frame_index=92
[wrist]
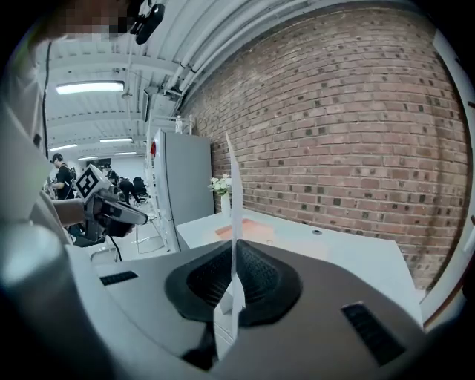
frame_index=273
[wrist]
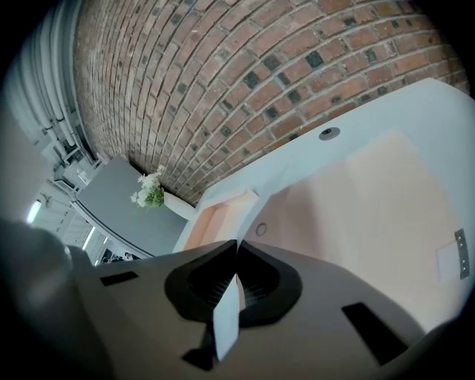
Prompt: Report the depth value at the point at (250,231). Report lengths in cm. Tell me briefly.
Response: Its depth is about 23.6 cm.

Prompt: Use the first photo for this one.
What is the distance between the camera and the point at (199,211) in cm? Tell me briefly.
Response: Somewhere near 119.7 cm.

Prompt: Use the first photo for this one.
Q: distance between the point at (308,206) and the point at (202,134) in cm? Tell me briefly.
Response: It's about 154.3 cm.

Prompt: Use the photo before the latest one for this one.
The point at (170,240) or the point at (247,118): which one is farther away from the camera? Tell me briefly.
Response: My answer is the point at (170,240).

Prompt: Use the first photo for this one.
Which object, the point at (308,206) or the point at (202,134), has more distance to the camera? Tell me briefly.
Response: The point at (202,134) is deeper.

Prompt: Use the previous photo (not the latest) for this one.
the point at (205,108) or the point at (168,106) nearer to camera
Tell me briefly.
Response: Should be the point at (205,108).

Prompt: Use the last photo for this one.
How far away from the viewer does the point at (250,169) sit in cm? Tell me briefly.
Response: Estimated at 44.4 cm.

